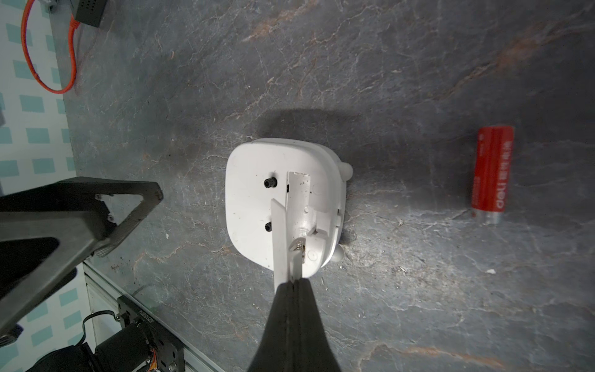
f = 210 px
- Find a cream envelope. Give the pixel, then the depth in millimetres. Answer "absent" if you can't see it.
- absent
